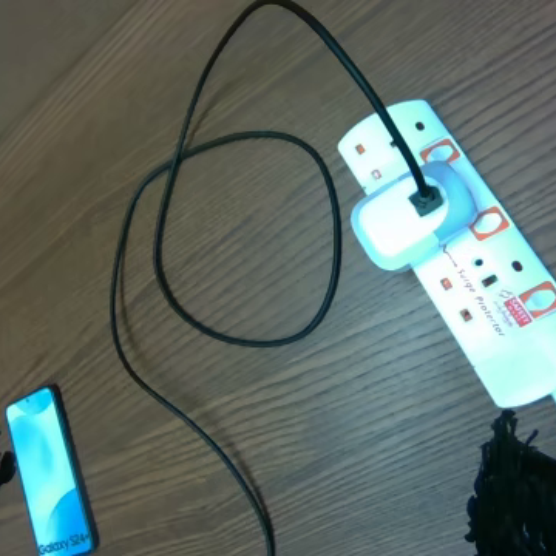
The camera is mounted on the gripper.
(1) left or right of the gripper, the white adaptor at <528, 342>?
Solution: To reach the white adaptor at <528, 342>, the hand has to go right.
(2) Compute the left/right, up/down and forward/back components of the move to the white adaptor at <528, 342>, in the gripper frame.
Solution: In the end effector's own frame, reaching the white adaptor at <528, 342> takes a move of 166 mm to the right, 84 mm down and 177 mm forward.
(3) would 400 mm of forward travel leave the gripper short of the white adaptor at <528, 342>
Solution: Nope.
